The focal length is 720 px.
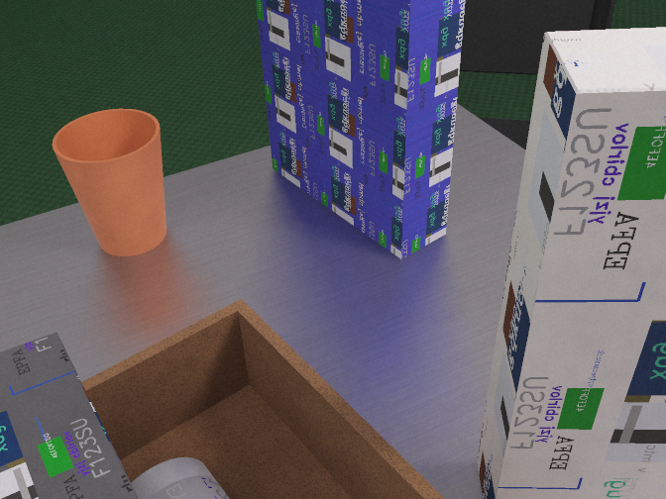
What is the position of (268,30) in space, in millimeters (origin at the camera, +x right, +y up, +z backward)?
(-56, 190, -621)

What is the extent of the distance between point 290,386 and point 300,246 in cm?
20.9

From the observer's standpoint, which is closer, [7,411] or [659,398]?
[7,411]

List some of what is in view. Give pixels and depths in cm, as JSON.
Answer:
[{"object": "cup", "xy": [120, 182], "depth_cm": 56.7}]

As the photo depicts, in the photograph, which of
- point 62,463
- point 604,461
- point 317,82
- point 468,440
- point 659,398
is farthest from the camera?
point 317,82

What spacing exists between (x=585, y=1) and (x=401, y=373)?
1.00 m

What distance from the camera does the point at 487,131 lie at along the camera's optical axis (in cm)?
76.7

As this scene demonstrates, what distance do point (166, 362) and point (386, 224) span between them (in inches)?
9.34

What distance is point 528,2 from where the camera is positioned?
129.2cm

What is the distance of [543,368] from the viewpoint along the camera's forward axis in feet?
1.07

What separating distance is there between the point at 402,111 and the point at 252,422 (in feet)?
0.80

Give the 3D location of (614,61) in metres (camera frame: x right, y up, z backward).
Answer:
(0.098, 0.065, -0.256)

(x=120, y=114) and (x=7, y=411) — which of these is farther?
(x=120, y=114)

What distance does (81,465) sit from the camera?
0.28 meters

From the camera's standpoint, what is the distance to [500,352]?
14.69 inches

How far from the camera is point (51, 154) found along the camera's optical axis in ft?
7.58

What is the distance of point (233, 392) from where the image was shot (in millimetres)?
497

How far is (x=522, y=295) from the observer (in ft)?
1.06
